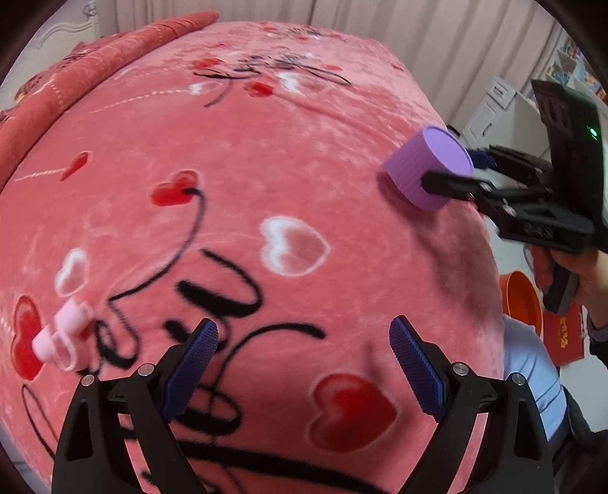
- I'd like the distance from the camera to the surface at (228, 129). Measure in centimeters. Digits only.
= 22.5
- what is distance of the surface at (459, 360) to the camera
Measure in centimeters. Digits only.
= 14.3
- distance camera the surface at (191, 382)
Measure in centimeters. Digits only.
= 7.9
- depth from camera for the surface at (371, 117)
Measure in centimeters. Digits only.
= 27.4
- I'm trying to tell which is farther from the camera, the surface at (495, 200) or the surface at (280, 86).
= surface at (280, 86)
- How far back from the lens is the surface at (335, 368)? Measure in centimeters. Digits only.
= 13.5
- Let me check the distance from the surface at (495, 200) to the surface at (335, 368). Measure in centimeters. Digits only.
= 14.9
